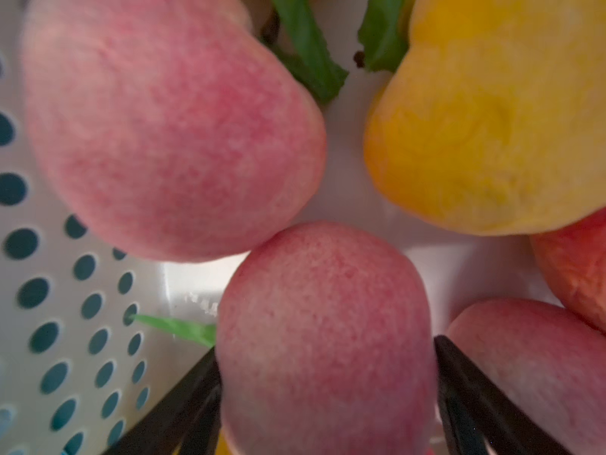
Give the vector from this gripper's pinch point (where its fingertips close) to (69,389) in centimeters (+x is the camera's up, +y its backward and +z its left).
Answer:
(-0.5, -0.1, 8.9)

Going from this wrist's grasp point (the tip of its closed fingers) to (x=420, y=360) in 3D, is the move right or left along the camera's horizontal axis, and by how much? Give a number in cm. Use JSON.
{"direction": "right", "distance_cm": 2.3}

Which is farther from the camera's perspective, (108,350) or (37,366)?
(108,350)

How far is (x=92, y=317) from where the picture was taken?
10.5 centimetres

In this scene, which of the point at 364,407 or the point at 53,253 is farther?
the point at 53,253

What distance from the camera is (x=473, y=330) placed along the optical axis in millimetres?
98

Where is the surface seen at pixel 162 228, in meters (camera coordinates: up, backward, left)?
(0.000, -0.064, 0.033)

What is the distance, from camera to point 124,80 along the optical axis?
2.05 inches

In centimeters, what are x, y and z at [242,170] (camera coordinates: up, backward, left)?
(1.2, -6.0, 1.3)

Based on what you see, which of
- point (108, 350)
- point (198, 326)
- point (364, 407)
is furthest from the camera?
point (198, 326)

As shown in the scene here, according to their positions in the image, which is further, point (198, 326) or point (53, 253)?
point (198, 326)

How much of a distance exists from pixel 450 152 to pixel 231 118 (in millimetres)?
50

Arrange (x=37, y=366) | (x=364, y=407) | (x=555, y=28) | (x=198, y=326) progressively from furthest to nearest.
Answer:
(x=198, y=326) > (x=37, y=366) > (x=364, y=407) > (x=555, y=28)

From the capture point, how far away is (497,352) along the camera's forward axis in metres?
0.087

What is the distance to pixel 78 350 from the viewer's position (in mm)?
100

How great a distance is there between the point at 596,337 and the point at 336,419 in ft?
0.306

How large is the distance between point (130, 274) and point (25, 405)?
4.5 centimetres

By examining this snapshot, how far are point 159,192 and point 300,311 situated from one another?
42mm

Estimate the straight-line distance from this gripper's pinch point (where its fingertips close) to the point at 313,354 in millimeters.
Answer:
38

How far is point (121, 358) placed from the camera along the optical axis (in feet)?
0.396

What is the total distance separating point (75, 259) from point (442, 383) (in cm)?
13.5

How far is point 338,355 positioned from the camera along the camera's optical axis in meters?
0.063

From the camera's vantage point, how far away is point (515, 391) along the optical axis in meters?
0.078

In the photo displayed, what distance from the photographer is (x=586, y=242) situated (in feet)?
0.246

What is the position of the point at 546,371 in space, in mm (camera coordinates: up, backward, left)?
(-43, -76, -78)

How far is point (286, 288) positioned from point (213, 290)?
0.263 feet

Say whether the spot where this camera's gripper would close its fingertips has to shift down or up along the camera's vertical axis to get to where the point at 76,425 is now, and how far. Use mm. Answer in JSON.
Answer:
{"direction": "down", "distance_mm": 21}
